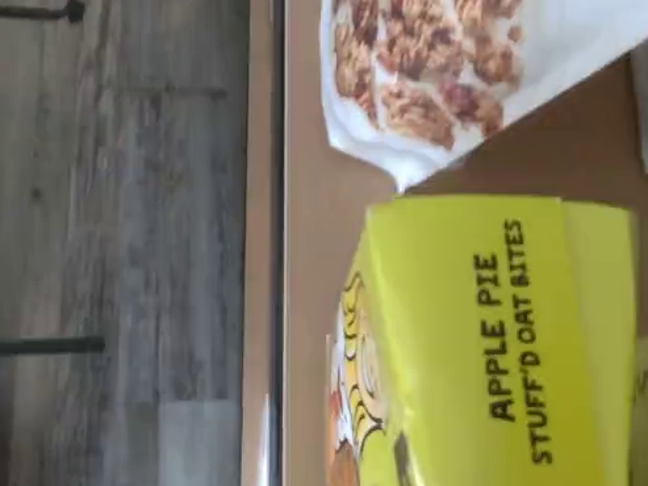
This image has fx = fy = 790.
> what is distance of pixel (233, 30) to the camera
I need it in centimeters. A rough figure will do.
112 centimeters.
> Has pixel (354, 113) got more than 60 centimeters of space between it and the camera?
Nope.
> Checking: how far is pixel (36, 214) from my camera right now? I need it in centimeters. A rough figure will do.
102 centimeters.
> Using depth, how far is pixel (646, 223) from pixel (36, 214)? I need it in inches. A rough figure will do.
34 inches.
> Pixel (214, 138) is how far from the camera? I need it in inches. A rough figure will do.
42 inches.
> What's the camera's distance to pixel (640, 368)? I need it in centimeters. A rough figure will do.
29 centimeters.
